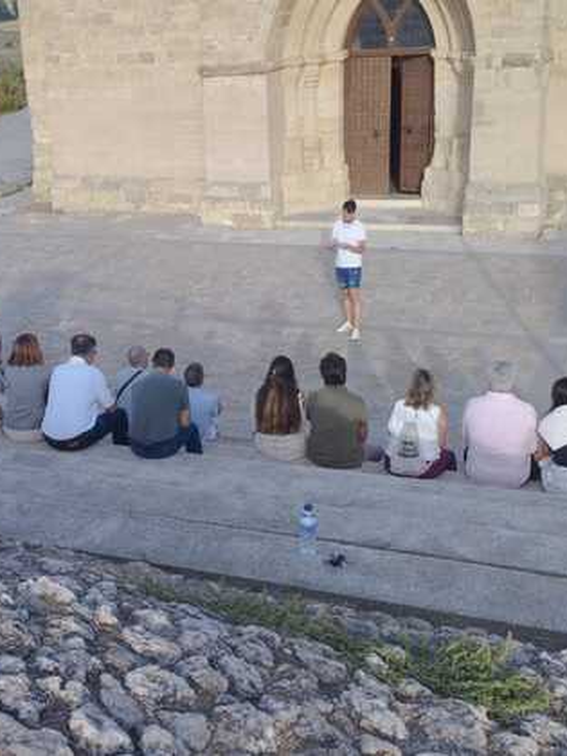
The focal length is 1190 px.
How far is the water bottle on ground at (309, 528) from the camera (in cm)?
570.3
